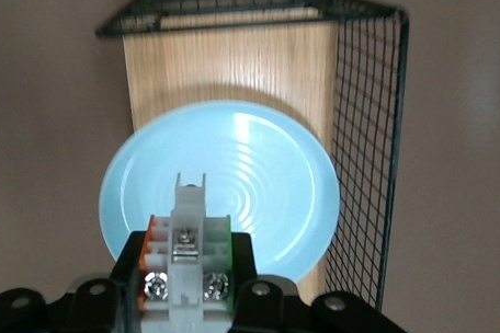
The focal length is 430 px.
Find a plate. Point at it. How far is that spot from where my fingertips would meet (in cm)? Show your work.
Where the fingertips would meet: pixel (189, 272), depth ≈ 16.4 cm
Plate: pixel (270, 172), depth ≈ 33.5 cm
Forward = object depth - fingertip depth = 33.5 - 16.4 = 17.1 cm
Right of the fingertips ≈ 5.3 cm
Down from the fingertips ≈ -1.5 cm
Distance = √(forward² + right² + down²) = √(17.1² + 5.3² + (-1.5)²) = 18.0 cm
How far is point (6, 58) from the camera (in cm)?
45.1
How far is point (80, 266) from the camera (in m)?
0.545
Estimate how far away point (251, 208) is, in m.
0.345
